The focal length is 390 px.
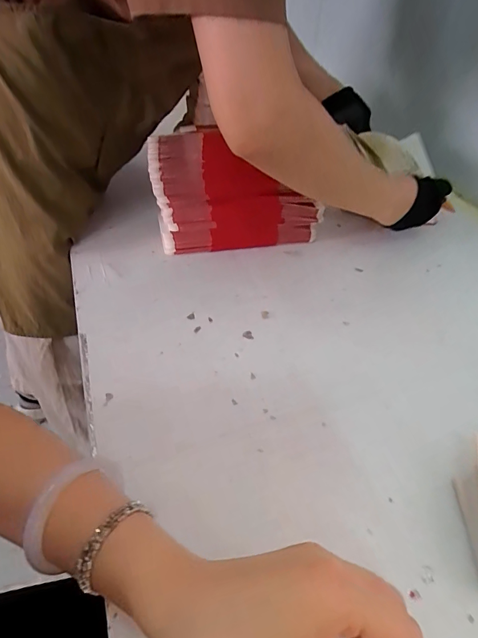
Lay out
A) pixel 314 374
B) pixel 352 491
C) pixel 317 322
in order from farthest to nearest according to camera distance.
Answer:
pixel 317 322, pixel 314 374, pixel 352 491

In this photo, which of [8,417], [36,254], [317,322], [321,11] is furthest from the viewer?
[321,11]

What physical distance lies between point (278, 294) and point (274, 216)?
12.5cm

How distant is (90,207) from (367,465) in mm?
500

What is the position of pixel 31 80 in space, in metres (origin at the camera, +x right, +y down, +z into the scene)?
(-0.240, -0.275, 0.449)

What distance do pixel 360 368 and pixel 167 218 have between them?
31.2 centimetres

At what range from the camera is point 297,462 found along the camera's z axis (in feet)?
1.096

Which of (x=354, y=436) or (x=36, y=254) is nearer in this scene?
(x=354, y=436)

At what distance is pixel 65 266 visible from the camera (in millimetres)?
551

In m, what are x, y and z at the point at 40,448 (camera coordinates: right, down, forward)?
(-0.136, 0.089, 0.267)

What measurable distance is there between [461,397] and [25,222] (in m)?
0.549

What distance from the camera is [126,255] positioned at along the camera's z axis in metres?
0.545

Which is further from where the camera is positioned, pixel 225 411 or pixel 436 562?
pixel 225 411

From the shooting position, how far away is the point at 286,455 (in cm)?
33.9

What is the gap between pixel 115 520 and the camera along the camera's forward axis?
21.3 centimetres

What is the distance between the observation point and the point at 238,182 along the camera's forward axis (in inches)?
19.66

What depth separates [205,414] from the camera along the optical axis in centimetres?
35.9

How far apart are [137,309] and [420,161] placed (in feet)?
1.883

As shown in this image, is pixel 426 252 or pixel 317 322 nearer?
pixel 317 322

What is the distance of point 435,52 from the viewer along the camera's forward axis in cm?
80.8

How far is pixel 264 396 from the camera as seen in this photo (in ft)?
1.239

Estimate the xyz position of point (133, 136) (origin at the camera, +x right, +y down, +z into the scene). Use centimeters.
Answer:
(-15.2, -26.3, 56.3)

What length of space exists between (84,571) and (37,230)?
1.389ft
